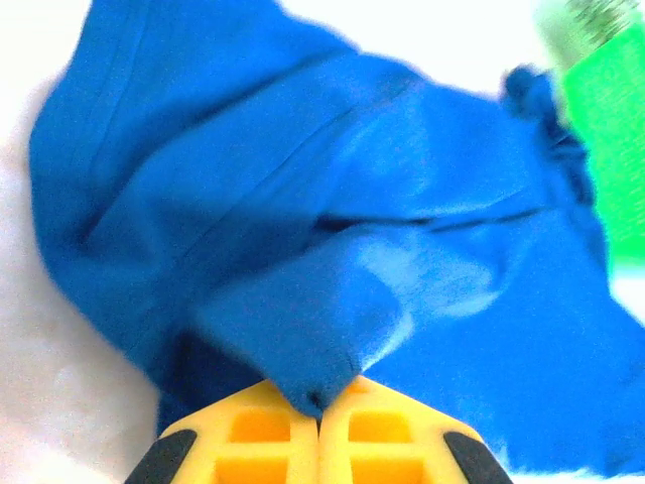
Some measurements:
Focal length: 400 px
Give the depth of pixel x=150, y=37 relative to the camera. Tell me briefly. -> Its depth is about 5.6 inches.
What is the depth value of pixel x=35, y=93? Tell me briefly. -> Roughly 4.8 inches.
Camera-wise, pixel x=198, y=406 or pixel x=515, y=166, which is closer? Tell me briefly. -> That's pixel x=198, y=406.
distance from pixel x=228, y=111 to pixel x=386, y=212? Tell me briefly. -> Looks like 2.9 inches.
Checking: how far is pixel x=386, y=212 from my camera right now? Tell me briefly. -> That's 6.5 inches.
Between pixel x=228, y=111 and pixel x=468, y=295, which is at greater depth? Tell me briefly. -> Pixel x=468, y=295 is the farther one.
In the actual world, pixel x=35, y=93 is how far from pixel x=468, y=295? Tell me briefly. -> My estimate is 7.4 inches.
